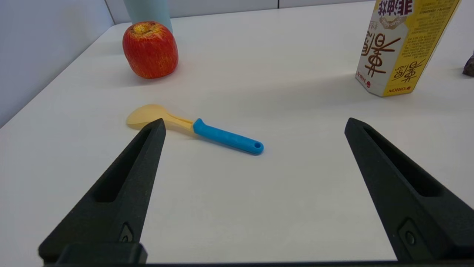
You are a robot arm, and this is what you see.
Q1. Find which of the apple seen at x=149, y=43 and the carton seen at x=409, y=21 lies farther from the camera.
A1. apple

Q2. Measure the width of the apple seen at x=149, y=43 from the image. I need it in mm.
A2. 73

